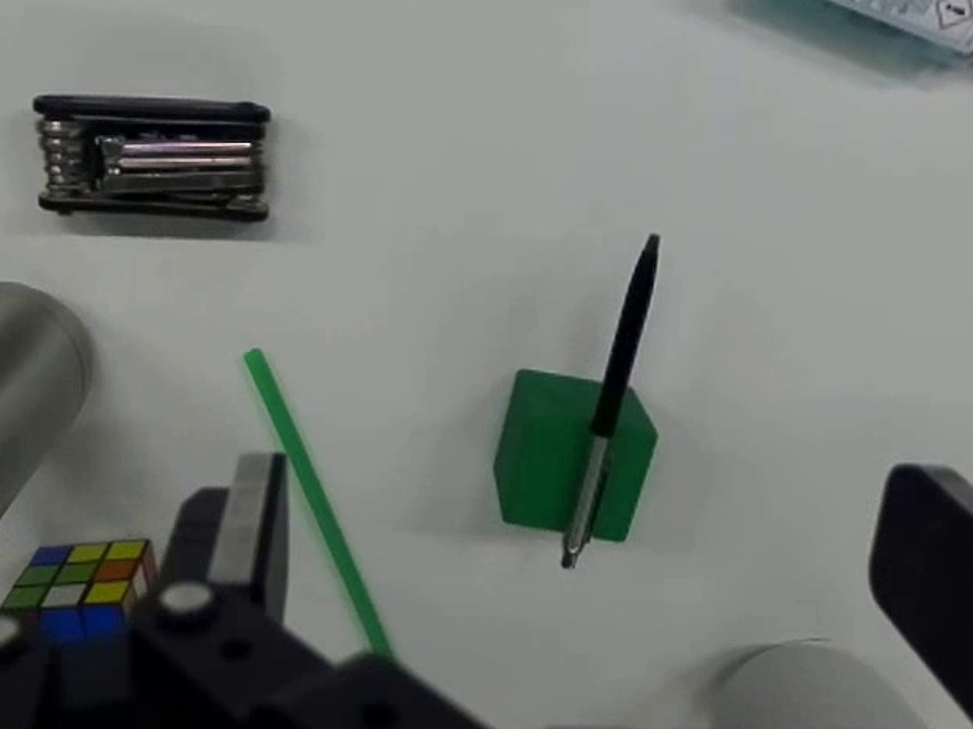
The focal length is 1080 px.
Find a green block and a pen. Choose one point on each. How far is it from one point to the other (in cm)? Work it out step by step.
Green block: at (541, 450), depth ≈ 41.3 cm
Pen: at (646, 266), depth ≈ 38.0 cm
Offset in the image plane ≈ 7.4 cm
Depth offset = 41.3 - 38.0 = 3.3 cm
Straight-line distance = √(offset in the image plane² + depth offset²) = √(7.4² + 3.3²) = 8.1 cm
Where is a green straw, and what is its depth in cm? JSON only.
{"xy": [255, 355], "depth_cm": 45.6}
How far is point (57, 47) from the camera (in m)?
0.417
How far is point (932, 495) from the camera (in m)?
0.148
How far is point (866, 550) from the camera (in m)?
0.478
